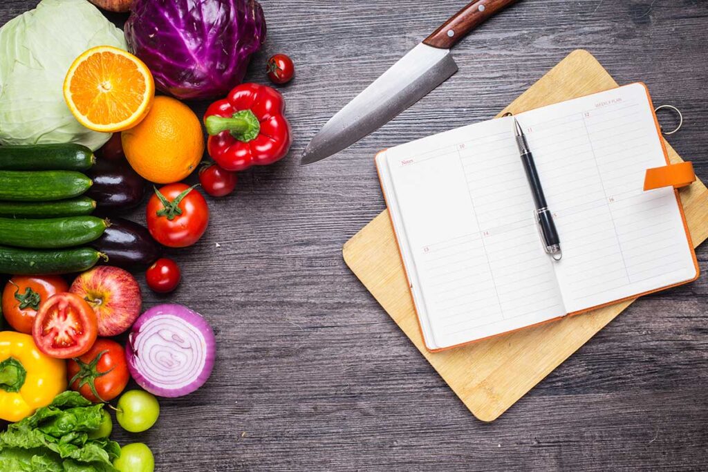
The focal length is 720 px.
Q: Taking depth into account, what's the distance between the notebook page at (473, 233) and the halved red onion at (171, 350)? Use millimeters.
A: Just about 314 mm.
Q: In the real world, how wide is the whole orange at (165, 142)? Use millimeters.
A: The whole orange at (165, 142): about 79 mm.
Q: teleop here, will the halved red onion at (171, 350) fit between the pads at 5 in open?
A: yes
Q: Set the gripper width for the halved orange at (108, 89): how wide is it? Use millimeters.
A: Around 80 mm across.
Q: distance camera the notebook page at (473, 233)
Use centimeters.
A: Maybe 68.9 cm.
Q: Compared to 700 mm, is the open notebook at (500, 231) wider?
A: no
